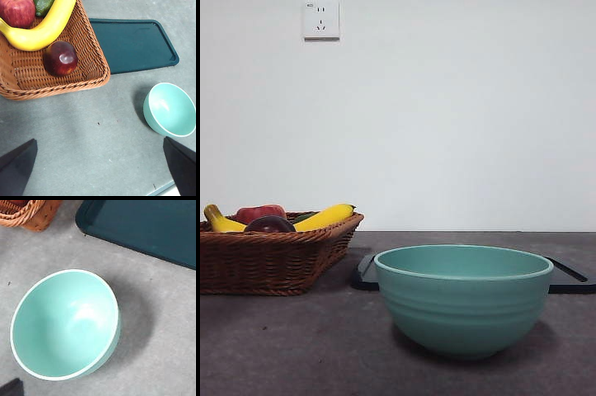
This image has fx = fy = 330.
Q1. How far from the camera would you say the teal bowl at (66,326) is? [metres]
A1. 0.390 m

Q2. Which one is farther, camera-wise: the point at (143,258) or the point at (4,259)?
A2. the point at (4,259)

Q3. is the point at (137,353) more distant from the lens than the point at (10,263)
(yes/no)
A3. no

